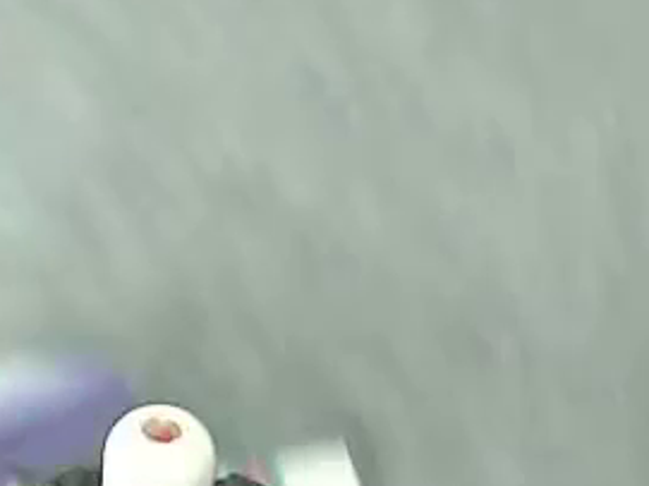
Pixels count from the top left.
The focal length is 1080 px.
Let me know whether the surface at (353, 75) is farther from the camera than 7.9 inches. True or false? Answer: true
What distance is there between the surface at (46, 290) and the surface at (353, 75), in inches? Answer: 5.1
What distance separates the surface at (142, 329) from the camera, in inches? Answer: 13.9
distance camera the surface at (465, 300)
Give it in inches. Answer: 13.7
